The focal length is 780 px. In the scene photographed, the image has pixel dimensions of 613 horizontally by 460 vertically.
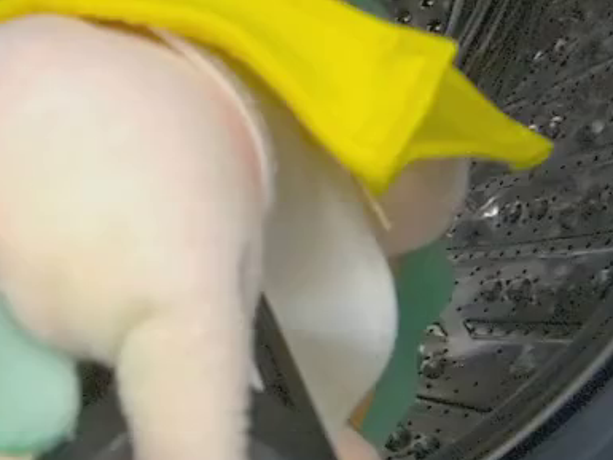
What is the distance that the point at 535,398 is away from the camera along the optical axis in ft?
0.704

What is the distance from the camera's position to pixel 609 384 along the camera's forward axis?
0.198m

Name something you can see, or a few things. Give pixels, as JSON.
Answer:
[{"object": "plush doll", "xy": [132, 156]}]

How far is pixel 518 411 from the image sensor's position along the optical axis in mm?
217

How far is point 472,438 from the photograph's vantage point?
223 millimetres

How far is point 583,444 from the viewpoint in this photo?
19.7 centimetres
